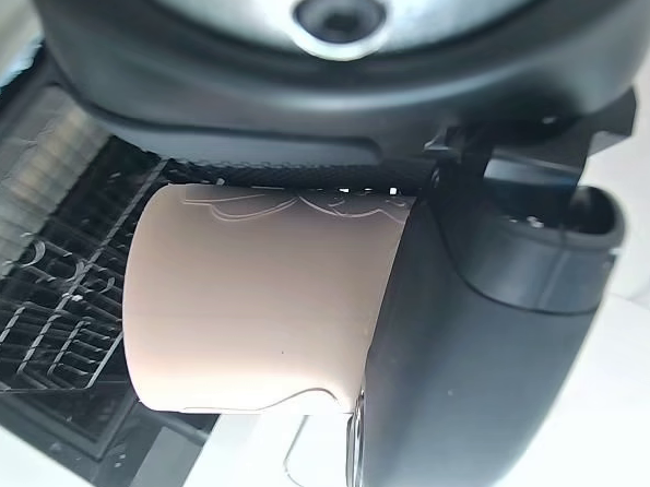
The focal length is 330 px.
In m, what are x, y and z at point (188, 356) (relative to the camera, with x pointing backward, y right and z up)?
(-0.112, -0.045, -0.037)

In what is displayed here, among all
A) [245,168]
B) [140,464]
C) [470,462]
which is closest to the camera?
[470,462]

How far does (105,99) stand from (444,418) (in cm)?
8.5

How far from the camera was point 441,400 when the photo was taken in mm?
66

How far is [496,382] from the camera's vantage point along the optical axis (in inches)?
2.38

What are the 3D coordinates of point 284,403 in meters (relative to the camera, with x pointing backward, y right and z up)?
(-0.111, -0.013, -0.054)

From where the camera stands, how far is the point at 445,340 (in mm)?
61

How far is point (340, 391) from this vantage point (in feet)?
0.34

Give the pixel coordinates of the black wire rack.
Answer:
(50,307)

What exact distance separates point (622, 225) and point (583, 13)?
32 mm

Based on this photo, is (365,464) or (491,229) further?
(365,464)

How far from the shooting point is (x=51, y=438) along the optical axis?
15.57 inches

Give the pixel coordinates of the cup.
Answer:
(259,307)

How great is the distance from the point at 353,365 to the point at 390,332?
0.102 ft

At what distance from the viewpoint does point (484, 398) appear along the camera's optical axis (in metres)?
0.06

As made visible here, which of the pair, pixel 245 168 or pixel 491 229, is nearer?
pixel 491 229

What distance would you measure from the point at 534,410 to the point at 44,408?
53.7 centimetres

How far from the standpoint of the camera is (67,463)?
0.38 m

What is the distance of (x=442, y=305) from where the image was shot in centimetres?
6.0
